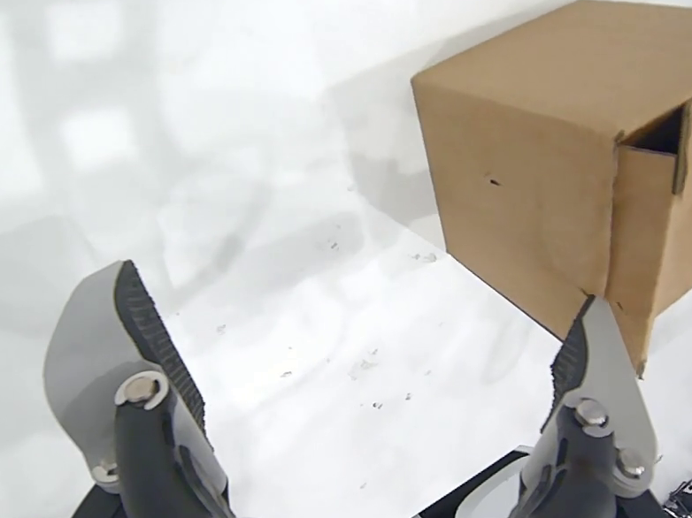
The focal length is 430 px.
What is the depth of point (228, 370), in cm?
17.2
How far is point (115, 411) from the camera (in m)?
0.073
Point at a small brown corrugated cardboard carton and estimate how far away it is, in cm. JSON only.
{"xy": [583, 138], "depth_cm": 10.1}
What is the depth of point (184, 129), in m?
0.118
